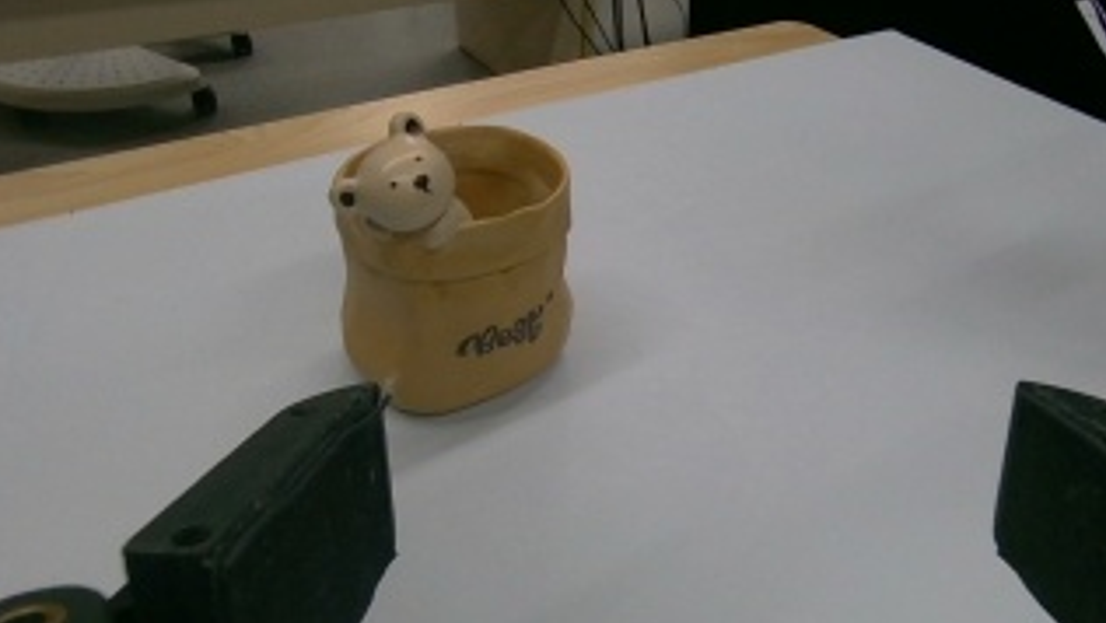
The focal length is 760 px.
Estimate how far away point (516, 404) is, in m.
0.285
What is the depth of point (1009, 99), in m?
0.538
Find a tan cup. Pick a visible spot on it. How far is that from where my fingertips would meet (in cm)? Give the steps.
Where the fingertips would meet: pixel (682, 428), depth ~ 11.4 cm
Tan cup: pixel (460, 274), depth ~ 24.0 cm
Forward = object depth - fingertip depth = 24.0 - 11.4 = 12.6 cm
Right of the fingertips ~ -5.9 cm
Down from the fingertips ~ -4.0 cm
Total distance = sqrt(forward**2 + right**2 + down**2) = sqrt(12.6**2 + (-5.9)**2 + (-4.0)**2) = 14.5 cm
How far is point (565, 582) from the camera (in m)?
0.232
